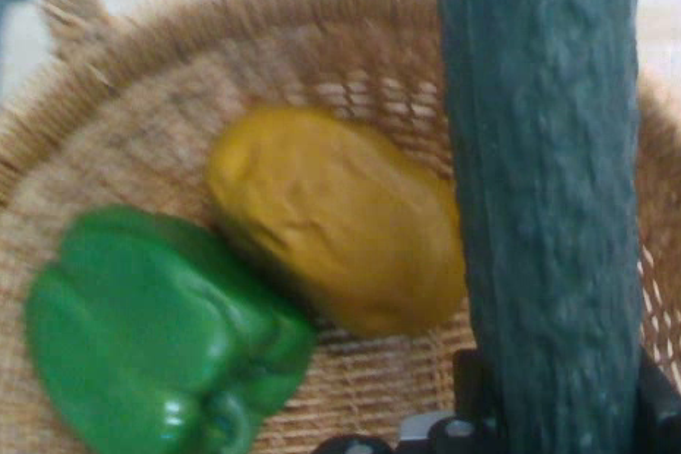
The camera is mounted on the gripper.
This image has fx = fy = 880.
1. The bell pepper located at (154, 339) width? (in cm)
roughly 8.1 cm
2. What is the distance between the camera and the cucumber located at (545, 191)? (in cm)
Somewhere near 13.7 cm.
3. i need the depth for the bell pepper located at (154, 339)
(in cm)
The depth is 24.9 cm.
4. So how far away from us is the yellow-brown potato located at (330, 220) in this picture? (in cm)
Close to 25.6 cm.
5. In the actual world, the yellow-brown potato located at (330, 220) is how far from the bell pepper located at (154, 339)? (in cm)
Straight line: 5.9 cm.
